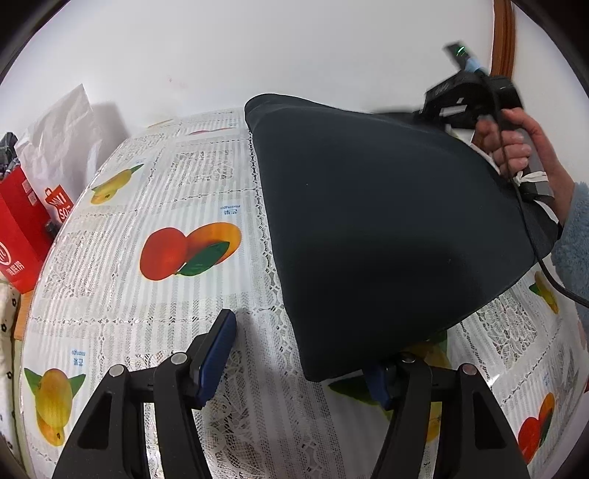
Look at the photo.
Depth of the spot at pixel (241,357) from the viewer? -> 11 centimeters.
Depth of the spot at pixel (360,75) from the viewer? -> 36 centimeters.
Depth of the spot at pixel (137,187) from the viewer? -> 20 centimeters.
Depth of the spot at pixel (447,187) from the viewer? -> 13 centimeters.
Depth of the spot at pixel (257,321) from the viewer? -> 12 centimeters.
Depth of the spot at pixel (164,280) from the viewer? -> 14 centimeters.
